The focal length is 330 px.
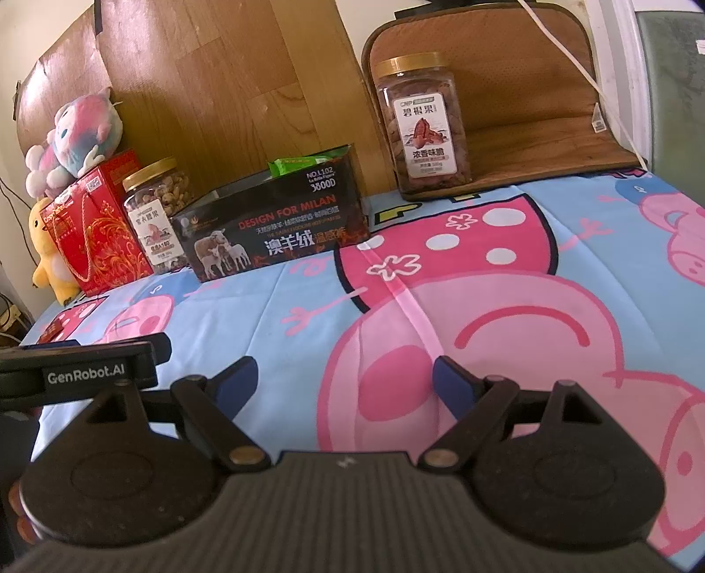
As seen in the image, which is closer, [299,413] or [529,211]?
[299,413]

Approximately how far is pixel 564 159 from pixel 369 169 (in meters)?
0.280

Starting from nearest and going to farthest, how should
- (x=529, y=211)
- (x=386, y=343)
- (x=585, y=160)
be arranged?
(x=386, y=343) → (x=529, y=211) → (x=585, y=160)

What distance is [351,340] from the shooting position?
19.5 centimetres

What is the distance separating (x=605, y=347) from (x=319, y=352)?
164 mm

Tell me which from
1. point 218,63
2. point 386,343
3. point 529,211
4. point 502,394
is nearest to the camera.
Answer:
point 502,394

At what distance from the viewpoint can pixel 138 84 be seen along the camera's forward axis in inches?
15.33

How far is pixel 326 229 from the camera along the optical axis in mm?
300

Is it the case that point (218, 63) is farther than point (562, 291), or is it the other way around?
point (218, 63)

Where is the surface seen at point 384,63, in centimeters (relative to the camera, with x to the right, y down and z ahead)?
(4.4, -25.0, 30.9)

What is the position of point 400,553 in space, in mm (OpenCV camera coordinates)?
(8, 38, 34)

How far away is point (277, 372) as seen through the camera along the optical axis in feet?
0.624

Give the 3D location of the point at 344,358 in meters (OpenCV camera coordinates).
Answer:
(0.000, 0.042, 0.184)

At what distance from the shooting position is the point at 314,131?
44.3cm

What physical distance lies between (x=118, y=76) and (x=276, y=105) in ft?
1.003

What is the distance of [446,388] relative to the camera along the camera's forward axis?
11.7 cm

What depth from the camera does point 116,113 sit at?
0.388 meters

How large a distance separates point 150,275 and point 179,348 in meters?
0.262

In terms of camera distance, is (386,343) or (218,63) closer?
(386,343)

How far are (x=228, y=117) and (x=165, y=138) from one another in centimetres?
12.3

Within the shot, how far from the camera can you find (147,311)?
1.060ft

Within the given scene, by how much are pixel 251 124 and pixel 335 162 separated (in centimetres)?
25.4

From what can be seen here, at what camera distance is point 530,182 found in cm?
30.5
